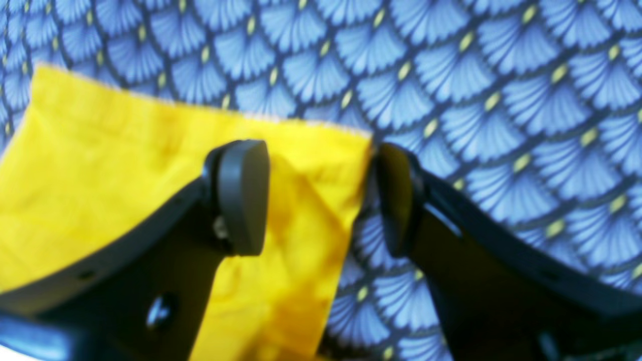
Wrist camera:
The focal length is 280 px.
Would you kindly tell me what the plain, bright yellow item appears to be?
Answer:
It appears to be a piece of cloth.
Camera-to-point at <100, 176> range?
Answer:
15.0 centimeters.
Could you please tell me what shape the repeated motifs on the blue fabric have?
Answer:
They are shaped like fans or scallops.
Camera distance of the spot at <103, 92>?
Answer:
15.6 centimeters.
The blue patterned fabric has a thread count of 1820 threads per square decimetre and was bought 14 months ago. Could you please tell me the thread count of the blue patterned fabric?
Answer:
1820 threads per square decimetre
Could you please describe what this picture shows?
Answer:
Two dark gripper fingers are positioned around the corner of a bright yellow cloth lying on a blue fabric with a repeating scallop pattern.
